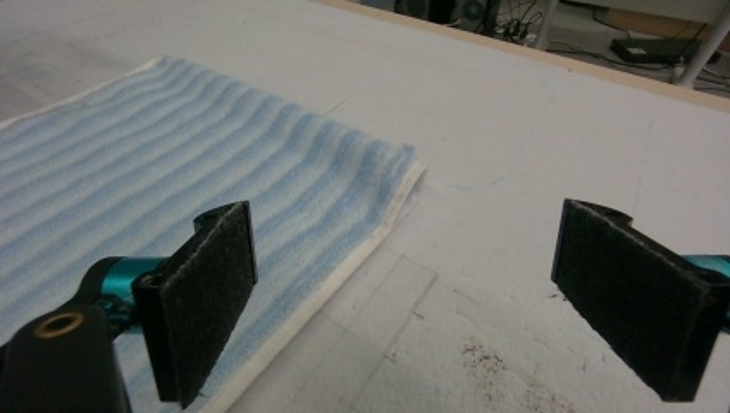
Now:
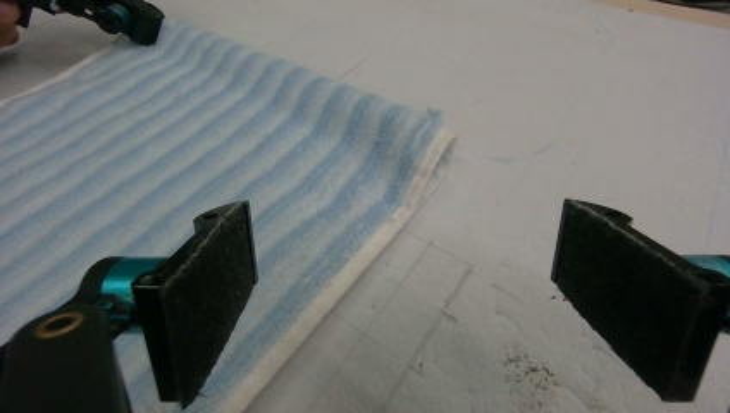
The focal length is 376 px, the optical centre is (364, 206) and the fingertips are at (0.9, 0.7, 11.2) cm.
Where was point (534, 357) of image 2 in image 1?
[487, 347]
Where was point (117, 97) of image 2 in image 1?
[123, 121]
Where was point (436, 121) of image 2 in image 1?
[410, 155]
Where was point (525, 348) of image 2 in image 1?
[480, 340]
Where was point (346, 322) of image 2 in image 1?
[331, 320]
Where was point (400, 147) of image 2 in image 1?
[380, 175]
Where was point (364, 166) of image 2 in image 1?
[348, 191]
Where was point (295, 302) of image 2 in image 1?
[288, 301]
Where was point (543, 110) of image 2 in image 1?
[498, 149]
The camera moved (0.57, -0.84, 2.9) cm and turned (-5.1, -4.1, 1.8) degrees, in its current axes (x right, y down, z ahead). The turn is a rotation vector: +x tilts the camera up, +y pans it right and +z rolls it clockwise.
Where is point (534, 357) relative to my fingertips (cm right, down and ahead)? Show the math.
Match in image 1: (487, 347)
Lens distortion: small
Without the rotation = (487, 347) rotated by (5.1, 4.1, -1.8) degrees = (517, 309)
Shift in y = 309 - 357 = -48 px
Pixels from centre = 309 - 206 = 103 px
Depth = (focal length * move down - pixels from centre * move ahead) / shift = (376 * (-0.84) - 103 * 2.9) / (-48) = (-315.84 - 298.7) / (-48) = -614.54 / (-48) = 12.8 cm
Right of the camera = (x - centre x) * depth / focal length = (534 - 364) * 12.8 / 376 = 5.8 cm
Down from the camera = (y - centre y) * depth / focal length = (357 - 206) * 12.8 / 376 = 5.1 cm
From the fingertips = (right, down, depth) - fingertips = (5.8, 5.1, 12.8) - (0.9, 0.7, 11.2) = (4.9, 4.4, 1.6) cm
Between the fingers? no
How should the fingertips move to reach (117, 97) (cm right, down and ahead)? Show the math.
Match in image 1: (123, 121)
Lens distortion: small
Without the rotation = (123, 121) rotated by (5.1, 4.1, -1.8) degrees = (151, 97)
Shift in x = 151 - 117 = 34 px
Pixels from centre = 151 - 364 = -213 px
Depth = (focal length * move right - pixels from centre * move ahead) / shift = (376 * 0.57 - (-213) * 2.9) / 34 = (214.32 - (-617.7)) / 34 = 832.02 / 34 = 24.5 cm
Right of the camera: about -16.3 cm
Down from the camera: about -7.2 cm
From the fingertips = (right, down, depth) - fingertips = (-16.3, -7.2, 24.5) - (0.9, 0.7, 11.2) = (-17.2, -7.9, 13.3) cm
Between the fingers? no
